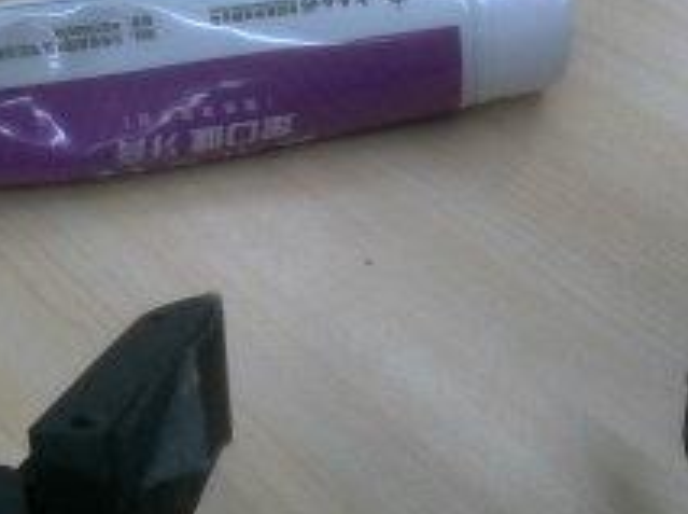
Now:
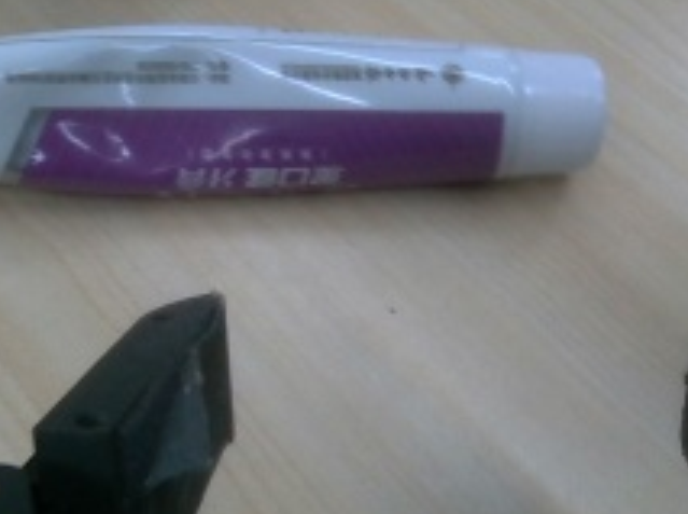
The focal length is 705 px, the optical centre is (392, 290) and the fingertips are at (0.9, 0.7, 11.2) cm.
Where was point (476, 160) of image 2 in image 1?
[438, 88]
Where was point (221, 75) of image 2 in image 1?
[146, 32]
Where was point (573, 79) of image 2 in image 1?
out of view
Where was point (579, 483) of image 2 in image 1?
[598, 417]
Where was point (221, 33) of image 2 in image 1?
out of view
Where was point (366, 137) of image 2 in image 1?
[315, 77]
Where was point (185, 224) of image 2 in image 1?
[134, 204]
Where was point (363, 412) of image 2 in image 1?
[349, 373]
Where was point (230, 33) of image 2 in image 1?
out of view
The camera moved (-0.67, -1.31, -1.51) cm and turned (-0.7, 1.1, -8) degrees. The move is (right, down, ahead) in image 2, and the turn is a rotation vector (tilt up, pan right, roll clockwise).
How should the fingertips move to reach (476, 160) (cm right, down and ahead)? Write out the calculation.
Match in image 1: (438, 88)
Lens distortion: small
Without the rotation = (438, 88) rotated by (0.7, -1.1, 8) degrees = (453, 86)
Shift in y = 86 − 160 = -74 px
Pixels from centre = 86 − 290 = -204 px
Depth = (focal length × move down − pixels from centre × move ahead) ÷ shift = (705 × (-1.31) − (-204) × (-1.51)) ÷ (-74) = (-923.55 − 308.04) ÷ (-74) = -1231.59 ÷ (-74) = 16.6 cm
Right of the camera = (x − centre x) × depth ÷ focal length = (476 − 392) × 16.6 ÷ 705 = 2.0 cm
Down from the camera = (y − centre y) × depth ÷ focal length = (160 − 290) × 16.6 ÷ 705 = -3.1 cm
Offset = (right, down, depth) − fingertips = (2.0, -3.1, 16.6) − (0.9, 0.7, 11.2) = (1.1, -3.8, 5.4) cm
Is that point where the fingertips would close? no
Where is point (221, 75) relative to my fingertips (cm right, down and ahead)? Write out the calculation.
Match in image 1: (146, 32)
Lens distortion: small
Without the rotation = (146, 32) rotated by (0.7, -1.1, 8) degrees = (169, -13)
Shift in y = -13 − 75 = -88 px
Pixels from centre = -13 − 290 = -303 px
Depth = (focal length × move down − pixels from centre × move ahead) ÷ shift = (705 × (-1.31) − (-303) × (-1.51)) ÷ (-88) = (-923.55 − 457.53) ÷ (-88) = -1381.08 ÷ (-88) = 15.7 cm
Right of the camera = (x − centre x) × depth ÷ focal length = (221 − 392) × 15.7 ÷ 705 = -3.8 cm
Down from the camera = (y − centre y) × depth ÷ focal length = (75 − 290) × 15.7 ÷ 705 = -4.8 cm
Offset = (right, down, depth) − fingertips = (-3.8, -4.8, 15.7) − (0.9, 0.7, 11.2) = (-4.7, -5.5, 4.5) cm
Is that point where the fingertips would close? no
